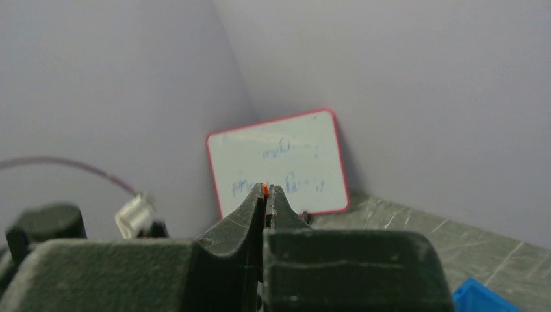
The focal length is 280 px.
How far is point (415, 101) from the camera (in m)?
0.619
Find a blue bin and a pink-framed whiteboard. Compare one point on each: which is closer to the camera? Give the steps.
Blue bin: pixel (475, 299), depth ~ 48.7 cm
Pink-framed whiteboard: pixel (280, 152), depth ~ 86.0 cm
Compare the depths: 48.7 < 86.0
Closer to the camera: blue bin
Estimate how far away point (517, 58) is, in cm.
45.8
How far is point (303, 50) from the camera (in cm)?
75.0
